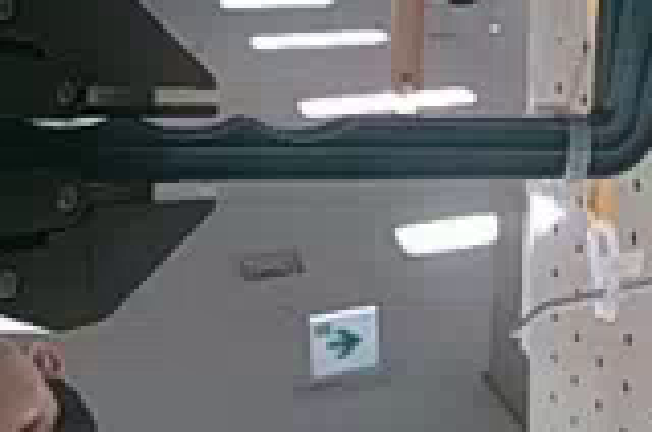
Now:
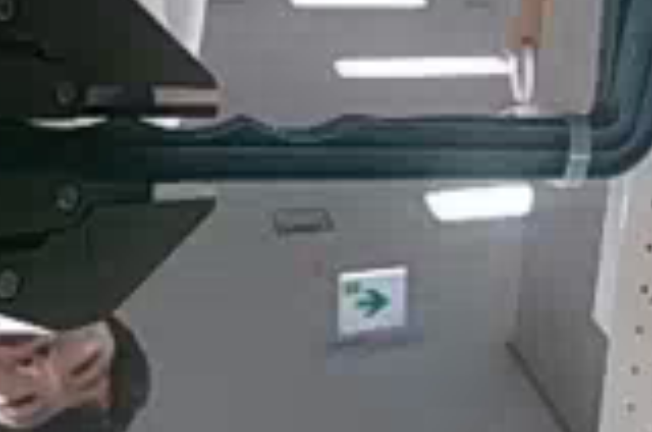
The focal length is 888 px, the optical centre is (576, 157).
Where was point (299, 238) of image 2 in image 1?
[268, 282]
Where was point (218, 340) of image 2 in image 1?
[188, 393]
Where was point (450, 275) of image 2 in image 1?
[420, 310]
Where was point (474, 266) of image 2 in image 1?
[446, 298]
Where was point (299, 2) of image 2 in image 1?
[260, 45]
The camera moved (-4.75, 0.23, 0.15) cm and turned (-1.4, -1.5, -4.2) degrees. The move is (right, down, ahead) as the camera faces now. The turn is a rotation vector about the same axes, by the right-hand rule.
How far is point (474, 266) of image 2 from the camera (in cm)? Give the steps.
In image 1: (446, 298)
Lens distortion: small
With the camera's turn undone = (446, 298) rotated by (1.4, 1.5, 4.2) degrees = (461, 266)
Disparity in x = 461 - 474 = -13 px
Pixels from centre = 461 - 576 = -115 px
Depth = (focal length * move right - pixels from centre * move ahead) / disparity = (888 * (-4.75) - (-115) * 0.15) / (-13) = (-4218 - (-17.25)) / (-13) = -4200.75 / (-13) = 323.1 cm
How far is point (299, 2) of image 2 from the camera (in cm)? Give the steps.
In image 1: (260, 45)
Lens distortion: small
With the camera's turn undone = (260, 45) rotated by (1.4, 1.5, 4.2) degrees = (295, 2)
Disparity in x = 295 - 299 = -4 px, too small to triangulate
Depth by eye ~ 415.4 cm
